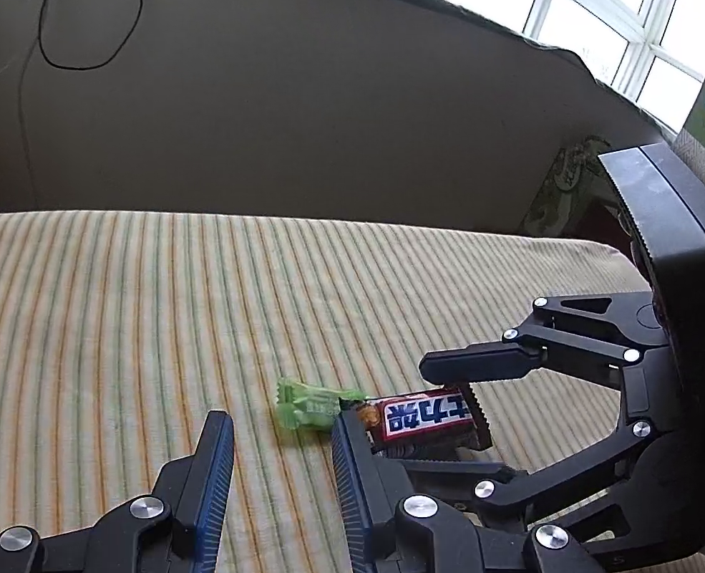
distance from camera to the surface at x=24, y=47 in cm? A rough figure will do. Answer: Looks like 41 cm.
Looking at this photo, what's the depth of the surface at x=288, y=203 in cm? A rough figure will do. Answer: The camera is 74 cm from the surface at x=288, y=203.
The surface at x=498, y=389: how much farther than the surface at x=245, y=478 in cm? A rough figure will do. Answer: By about 9 cm.
Depth to the surface at x=365, y=505, please. (Unit: cm) A rough figure will do. Answer: 8 cm.
Estimate depth: the surface at x=398, y=353. (Unit: cm) A rough figure will do. Answer: I'd estimate 24 cm.
